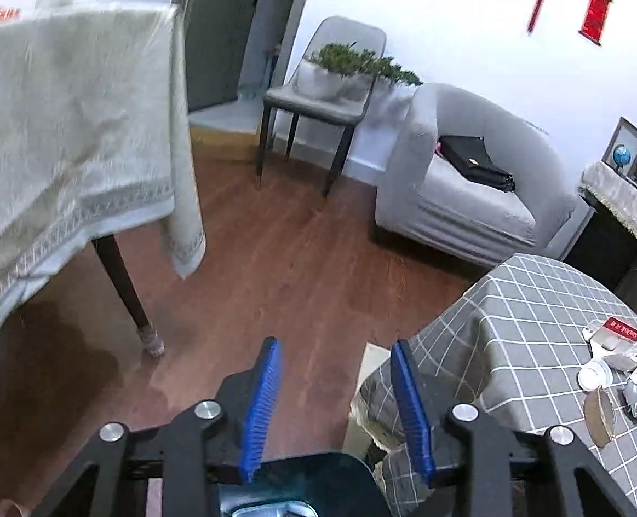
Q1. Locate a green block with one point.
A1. no green block in this image

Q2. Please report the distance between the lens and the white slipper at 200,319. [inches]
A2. no white slipper in this image

Q3. What is the distance between the camera and the spot at pixel 453,101 (inches)?
A3. 51.5

Q4. Depth-wise, the grey checked table at 531,337 or the spot at pixel 610,315: which comes first?
A4. grey checked table at 531,337

Q5. Who is nearer to the camera, the spot at pixel 302,48 or the spot at pixel 301,237?
A5. spot at pixel 301,237

Q6. need distance the spot at pixel 233,72 to the grey sofa at 460,195
[inches]
A6. 87.1

